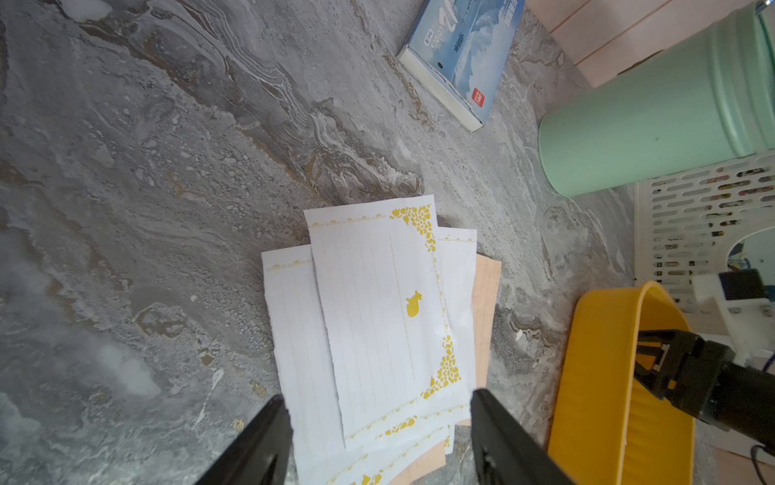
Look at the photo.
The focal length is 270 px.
The white perforated file organizer seen at 700,209 — depth? 365 millimeters.
how long is the sheet seen at 402,389 162 millimeters.
Give me the depth of the yellow tub. 221 millimeters.
